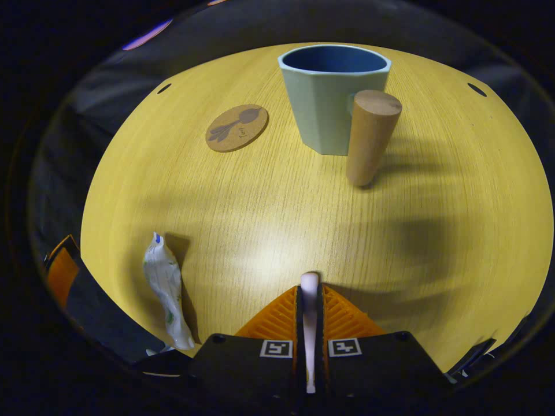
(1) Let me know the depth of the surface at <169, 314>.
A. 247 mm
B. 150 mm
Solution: B
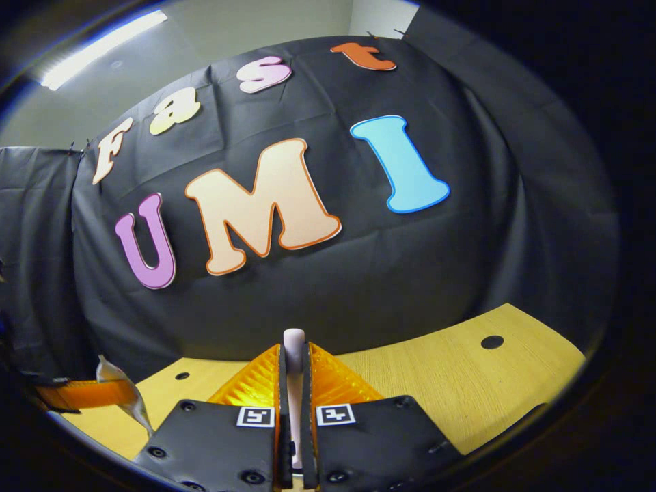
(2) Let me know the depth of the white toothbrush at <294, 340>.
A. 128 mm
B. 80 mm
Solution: A
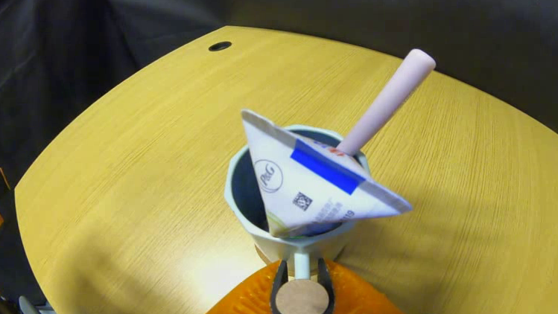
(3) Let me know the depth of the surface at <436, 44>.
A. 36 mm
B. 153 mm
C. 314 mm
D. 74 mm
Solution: C
